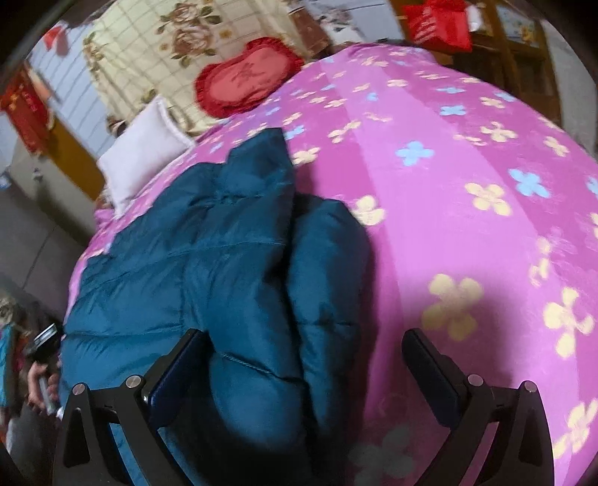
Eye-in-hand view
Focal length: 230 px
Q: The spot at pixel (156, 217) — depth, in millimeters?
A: 198mm
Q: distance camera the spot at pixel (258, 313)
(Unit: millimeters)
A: 94mm
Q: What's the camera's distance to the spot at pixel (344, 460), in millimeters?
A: 89mm
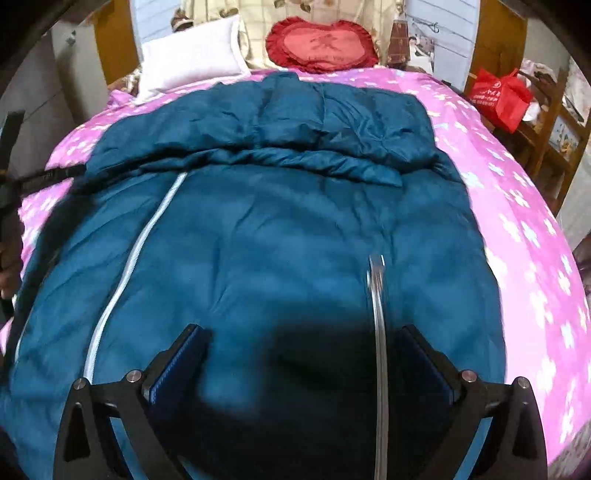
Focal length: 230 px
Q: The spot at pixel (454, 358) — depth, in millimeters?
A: 102mm
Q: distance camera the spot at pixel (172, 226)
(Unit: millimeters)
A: 155mm
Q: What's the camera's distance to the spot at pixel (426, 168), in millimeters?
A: 189mm
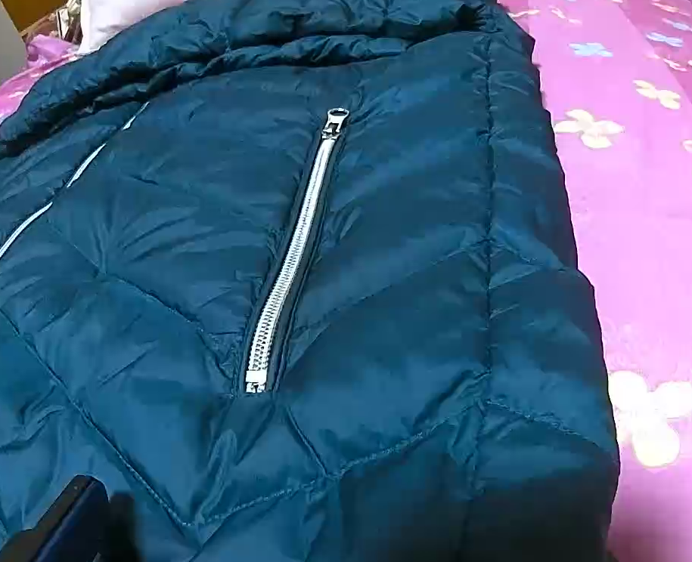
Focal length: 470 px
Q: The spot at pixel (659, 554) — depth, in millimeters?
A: 90mm
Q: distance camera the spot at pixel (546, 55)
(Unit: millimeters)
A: 307mm
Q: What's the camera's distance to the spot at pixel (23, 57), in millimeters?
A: 1363mm
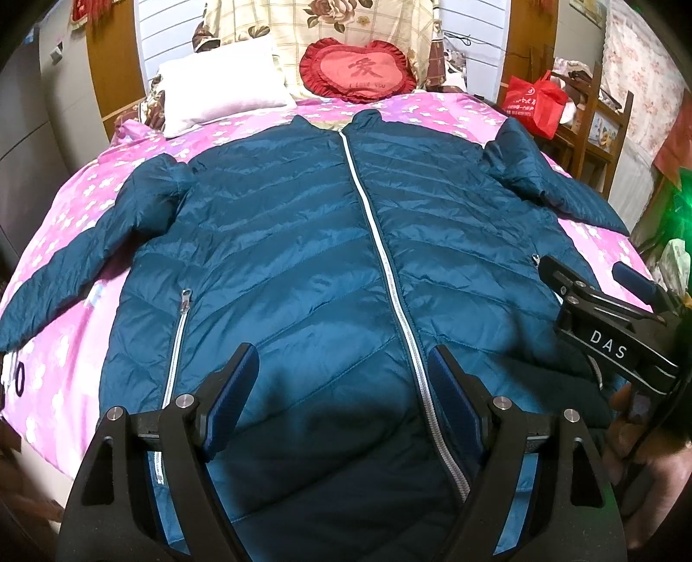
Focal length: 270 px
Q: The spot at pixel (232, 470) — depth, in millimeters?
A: 117mm
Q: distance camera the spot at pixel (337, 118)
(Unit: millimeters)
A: 579mm
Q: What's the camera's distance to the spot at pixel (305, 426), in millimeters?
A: 139mm
